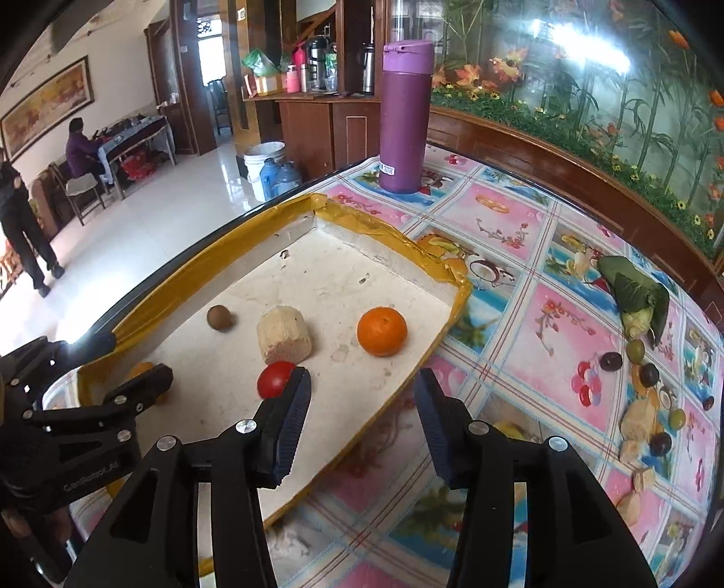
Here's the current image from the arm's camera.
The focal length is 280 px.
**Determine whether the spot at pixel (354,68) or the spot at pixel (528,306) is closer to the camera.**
The spot at pixel (528,306).

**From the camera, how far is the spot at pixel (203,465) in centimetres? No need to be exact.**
6 centimeters.

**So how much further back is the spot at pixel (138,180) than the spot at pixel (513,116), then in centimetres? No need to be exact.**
170 centimeters.

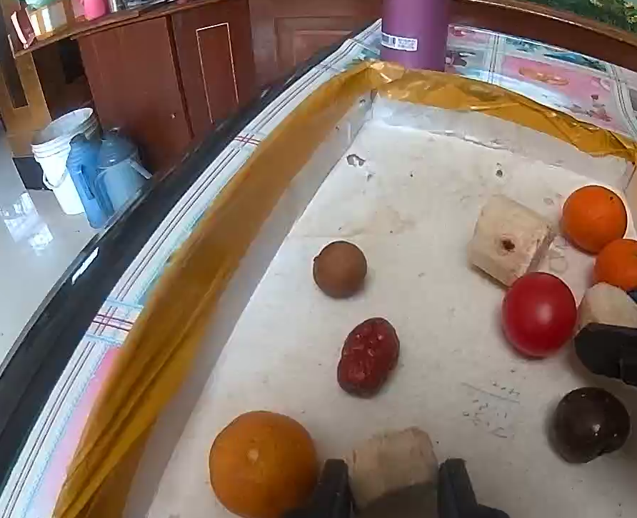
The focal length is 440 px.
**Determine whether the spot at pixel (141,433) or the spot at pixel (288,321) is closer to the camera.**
The spot at pixel (141,433).

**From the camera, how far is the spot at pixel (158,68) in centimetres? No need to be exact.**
125 centimeters.

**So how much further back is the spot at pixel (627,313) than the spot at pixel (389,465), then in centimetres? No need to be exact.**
3 centimeters.

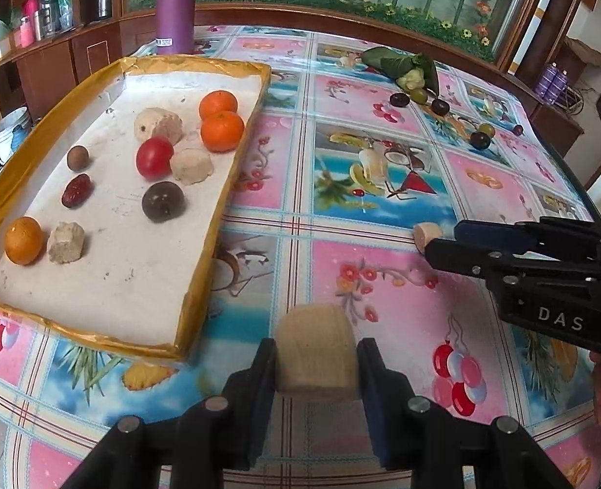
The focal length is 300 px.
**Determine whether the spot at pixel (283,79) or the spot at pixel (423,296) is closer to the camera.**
The spot at pixel (423,296).

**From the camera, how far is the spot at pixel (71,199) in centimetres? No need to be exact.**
17 centimeters.

